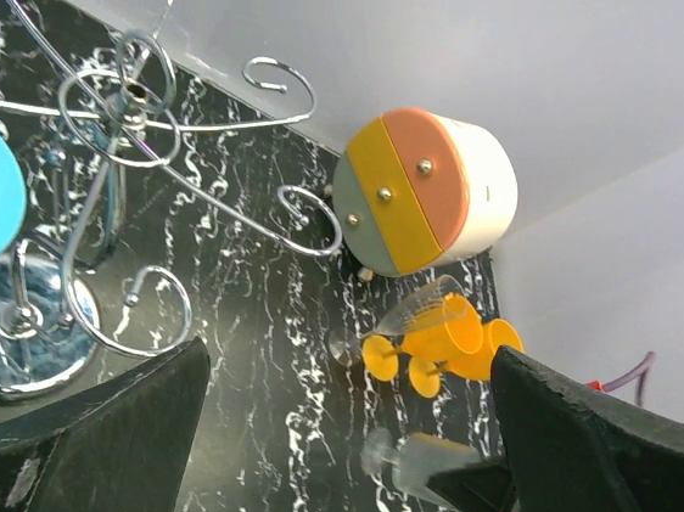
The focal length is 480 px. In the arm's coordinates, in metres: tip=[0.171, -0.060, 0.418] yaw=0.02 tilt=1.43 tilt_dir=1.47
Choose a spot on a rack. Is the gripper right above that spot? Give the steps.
Rack: pixel (38, 335)
Going straight down, the gripper lands at: (53, 487)
Offset right in the picture: about -0.052 m
Offset up in the picture: about 0.124 m
Picture right, in the arm's axes = (cos(yaw), sin(yaw)) = (cos(0.02), sin(0.02)) = (1.000, 0.020)
Picture up, in the arm's axes = (-sin(yaw), cos(yaw)) = (-0.020, 1.000)
Move = offset right * picture right + offset up * picture up = -0.052 * (1.000, 0.020) + 0.124 * (-0.020, 1.000) = (-0.054, 0.123) m
Target = tip + move = (0.171, -0.060) + (-0.054, 0.123) = (0.117, 0.063) m
Distance to move = sqrt((-0.054)^2 + 0.123^2) = 0.134 m
Lined up (within 0.02 m)? 0.134 >= 0.02, so no
